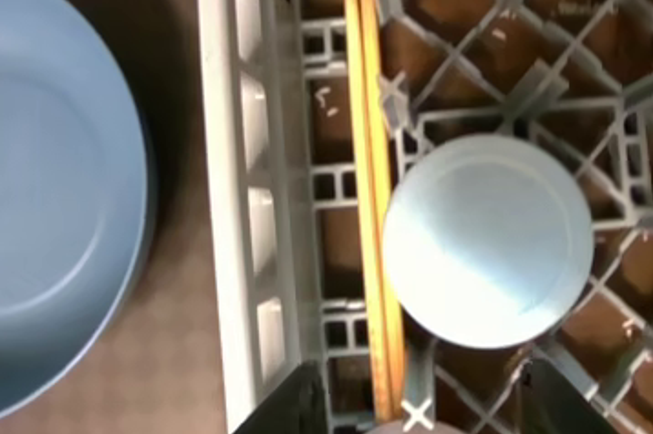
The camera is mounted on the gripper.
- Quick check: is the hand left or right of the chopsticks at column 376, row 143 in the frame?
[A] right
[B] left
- A
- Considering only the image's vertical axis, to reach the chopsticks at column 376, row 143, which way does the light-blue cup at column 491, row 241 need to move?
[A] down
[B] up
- B
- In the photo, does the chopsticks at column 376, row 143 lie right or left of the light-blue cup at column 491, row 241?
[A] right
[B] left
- B
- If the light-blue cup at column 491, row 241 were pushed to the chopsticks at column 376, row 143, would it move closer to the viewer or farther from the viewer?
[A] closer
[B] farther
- B
